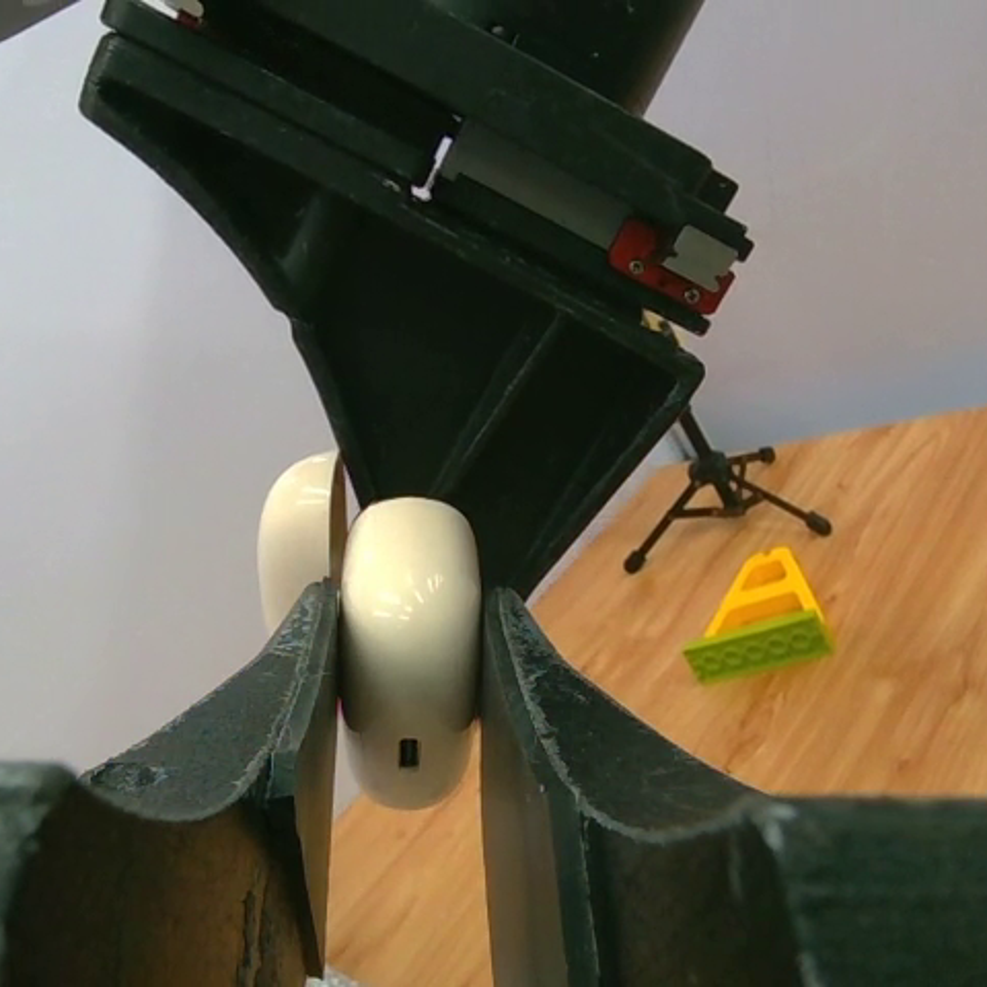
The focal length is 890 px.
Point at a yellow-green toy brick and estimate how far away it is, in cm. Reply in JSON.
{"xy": [782, 642], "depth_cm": 60.7}
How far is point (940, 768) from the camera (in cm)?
46.4
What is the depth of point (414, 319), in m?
0.14
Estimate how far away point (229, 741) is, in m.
0.08
